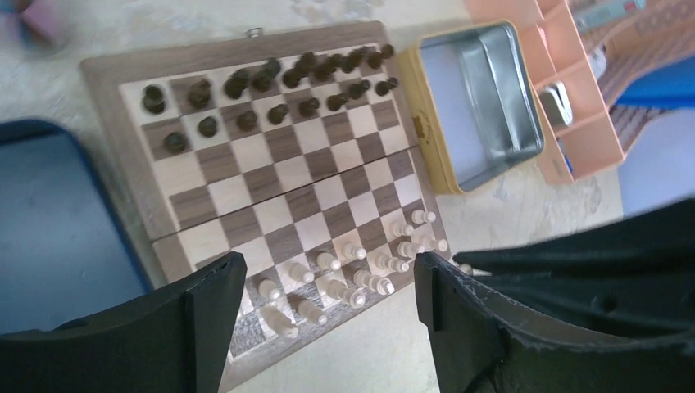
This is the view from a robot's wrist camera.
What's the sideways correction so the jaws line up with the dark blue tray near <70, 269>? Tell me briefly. Maybe 8.2 inches to the left.
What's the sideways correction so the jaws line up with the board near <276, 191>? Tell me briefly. Maybe 2.4 inches to the left.
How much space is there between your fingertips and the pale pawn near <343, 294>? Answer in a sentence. It's 7.2 inches.
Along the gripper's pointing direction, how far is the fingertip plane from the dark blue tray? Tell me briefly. Around 2.3 inches forward.
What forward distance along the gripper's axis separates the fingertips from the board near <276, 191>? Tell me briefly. 5.6 inches.
